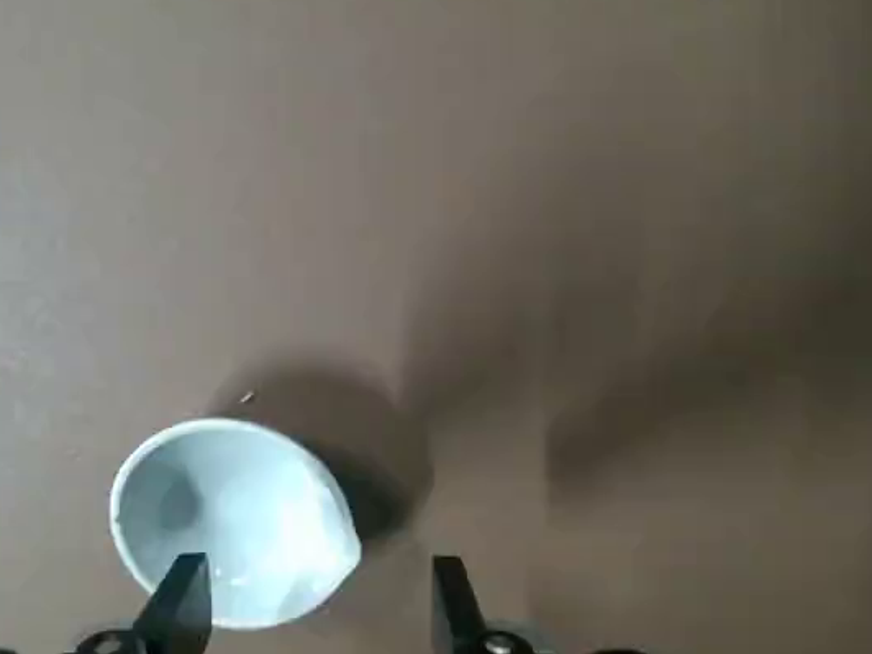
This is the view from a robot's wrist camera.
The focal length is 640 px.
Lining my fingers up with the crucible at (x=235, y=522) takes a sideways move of 2.8 centimetres to the left.
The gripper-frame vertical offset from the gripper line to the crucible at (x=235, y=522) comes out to 0.3 centimetres up.
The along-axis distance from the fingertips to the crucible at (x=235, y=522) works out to 3.1 centimetres.
